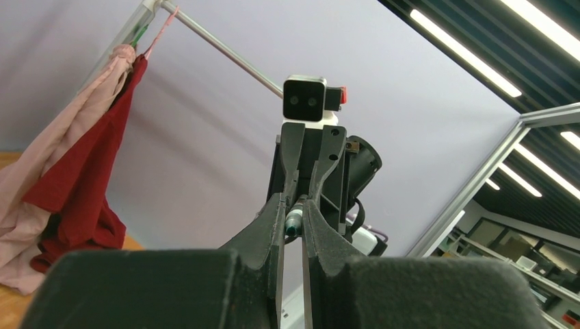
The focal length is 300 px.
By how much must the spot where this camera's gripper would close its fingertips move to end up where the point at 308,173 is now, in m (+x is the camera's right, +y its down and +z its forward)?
(0.013, -0.013, 0.113)

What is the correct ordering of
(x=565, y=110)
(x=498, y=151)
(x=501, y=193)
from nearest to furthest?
(x=565, y=110) < (x=498, y=151) < (x=501, y=193)

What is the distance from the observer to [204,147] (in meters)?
0.842

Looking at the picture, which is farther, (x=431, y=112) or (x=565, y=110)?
(x=431, y=112)

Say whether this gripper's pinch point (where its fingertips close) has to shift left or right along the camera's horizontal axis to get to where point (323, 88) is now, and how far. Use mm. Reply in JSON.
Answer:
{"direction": "right", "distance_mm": 28}

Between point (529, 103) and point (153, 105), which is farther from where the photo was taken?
point (529, 103)

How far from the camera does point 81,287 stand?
3.1 cm

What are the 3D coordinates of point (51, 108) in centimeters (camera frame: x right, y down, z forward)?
(-67.2, -16.2, 80.4)

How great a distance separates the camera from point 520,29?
2.045 metres

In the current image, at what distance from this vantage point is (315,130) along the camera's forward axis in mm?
278

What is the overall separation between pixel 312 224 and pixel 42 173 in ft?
1.806

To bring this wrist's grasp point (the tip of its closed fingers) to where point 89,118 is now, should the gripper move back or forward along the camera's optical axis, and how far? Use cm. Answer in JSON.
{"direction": "forward", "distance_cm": 32.8}

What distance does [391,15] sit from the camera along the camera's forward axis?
0.803 metres

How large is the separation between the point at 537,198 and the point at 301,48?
4.399 meters

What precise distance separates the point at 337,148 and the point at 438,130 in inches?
26.12

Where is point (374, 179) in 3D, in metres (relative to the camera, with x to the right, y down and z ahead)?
(0.218, 0.034, 0.812)

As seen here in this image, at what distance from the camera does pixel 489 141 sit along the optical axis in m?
0.803

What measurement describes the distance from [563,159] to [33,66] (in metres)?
4.069

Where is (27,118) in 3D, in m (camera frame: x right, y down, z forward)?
(-0.699, -0.129, 0.762)

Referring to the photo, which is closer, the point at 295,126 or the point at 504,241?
the point at 295,126

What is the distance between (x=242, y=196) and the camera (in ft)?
2.771

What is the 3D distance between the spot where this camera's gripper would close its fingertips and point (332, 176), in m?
0.109

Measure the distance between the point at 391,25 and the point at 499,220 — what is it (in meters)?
5.113

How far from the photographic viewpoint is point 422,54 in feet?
2.633

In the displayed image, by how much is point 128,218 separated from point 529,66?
110.68 inches

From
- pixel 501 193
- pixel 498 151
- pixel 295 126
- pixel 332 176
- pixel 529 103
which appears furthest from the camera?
pixel 501 193

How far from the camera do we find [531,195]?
3812mm
